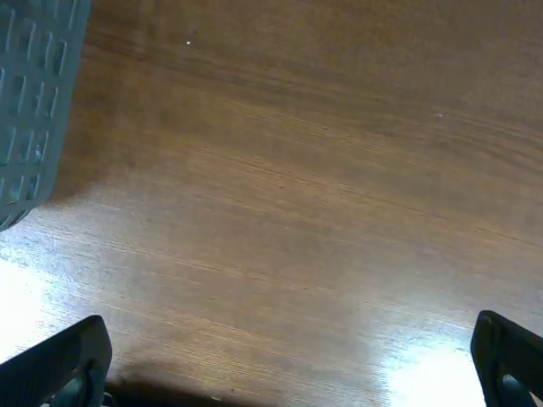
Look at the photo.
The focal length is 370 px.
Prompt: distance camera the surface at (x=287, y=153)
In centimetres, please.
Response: About 35.4 centimetres from the camera.

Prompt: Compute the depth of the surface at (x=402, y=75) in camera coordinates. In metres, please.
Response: Around 0.342 metres.

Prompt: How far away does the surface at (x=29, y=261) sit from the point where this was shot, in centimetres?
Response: The depth is 37.5 centimetres.

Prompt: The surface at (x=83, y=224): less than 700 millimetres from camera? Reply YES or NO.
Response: YES

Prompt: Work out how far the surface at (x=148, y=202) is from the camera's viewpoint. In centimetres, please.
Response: I'd say 36.4 centimetres.

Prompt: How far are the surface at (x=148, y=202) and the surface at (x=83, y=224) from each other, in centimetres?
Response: The distance is about 6.8 centimetres.

